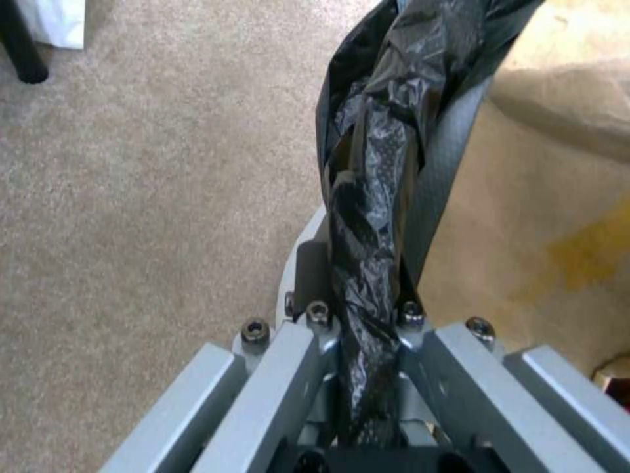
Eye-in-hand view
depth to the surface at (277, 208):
387 millimeters
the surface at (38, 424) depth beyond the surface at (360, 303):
167 millimeters
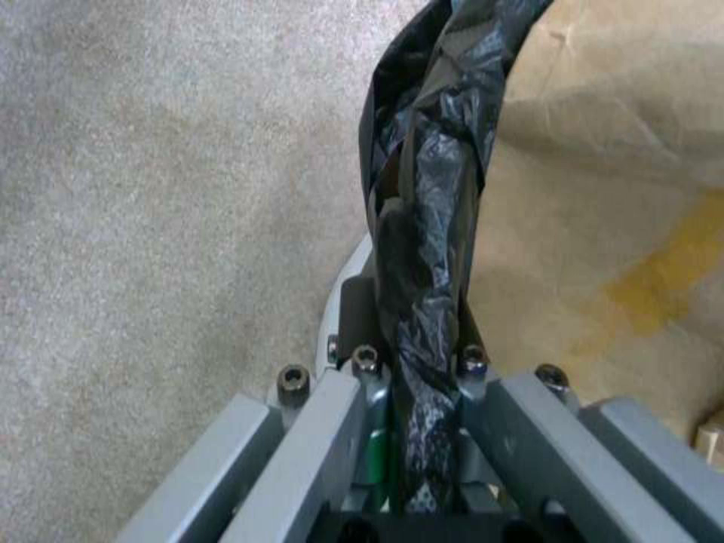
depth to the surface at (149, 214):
267 millimeters
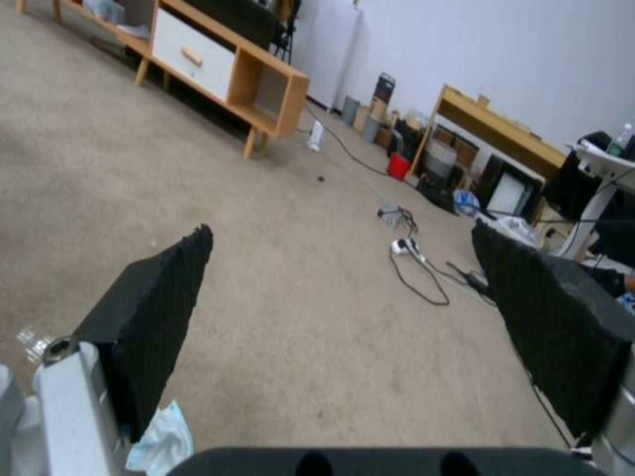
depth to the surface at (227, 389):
666 millimeters
